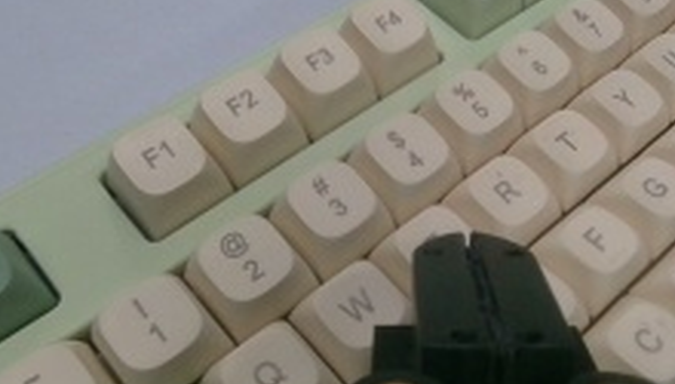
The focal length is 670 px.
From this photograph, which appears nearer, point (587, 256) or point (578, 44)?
point (587, 256)

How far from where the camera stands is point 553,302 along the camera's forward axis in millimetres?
79

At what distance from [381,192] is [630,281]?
50 mm

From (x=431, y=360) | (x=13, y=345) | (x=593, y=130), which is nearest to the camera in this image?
(x=431, y=360)

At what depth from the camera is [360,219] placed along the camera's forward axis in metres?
0.122

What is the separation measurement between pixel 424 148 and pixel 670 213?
49 mm

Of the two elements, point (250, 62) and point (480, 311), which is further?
point (250, 62)

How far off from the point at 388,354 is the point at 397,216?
0.155 feet

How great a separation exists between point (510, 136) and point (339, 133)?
1.41 inches

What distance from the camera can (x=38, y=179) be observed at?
0.135 meters

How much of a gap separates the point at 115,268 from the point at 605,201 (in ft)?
0.310

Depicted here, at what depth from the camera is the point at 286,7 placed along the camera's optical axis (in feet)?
0.701

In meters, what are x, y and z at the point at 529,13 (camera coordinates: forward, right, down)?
(0.163, 0.047, -0.043)

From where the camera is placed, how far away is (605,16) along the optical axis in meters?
0.153

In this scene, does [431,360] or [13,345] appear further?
[13,345]

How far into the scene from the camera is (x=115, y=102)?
191 millimetres

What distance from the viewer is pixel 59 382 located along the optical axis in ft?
0.343

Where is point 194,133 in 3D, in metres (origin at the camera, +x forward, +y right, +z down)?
(0.136, -0.028, -0.011)

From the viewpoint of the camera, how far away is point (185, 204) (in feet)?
0.418

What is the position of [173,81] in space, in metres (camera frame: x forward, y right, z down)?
(0.195, -0.045, -0.031)

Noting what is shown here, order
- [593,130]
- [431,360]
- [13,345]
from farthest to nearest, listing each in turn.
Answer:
[593,130] > [13,345] > [431,360]

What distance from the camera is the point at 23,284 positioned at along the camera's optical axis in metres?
0.116
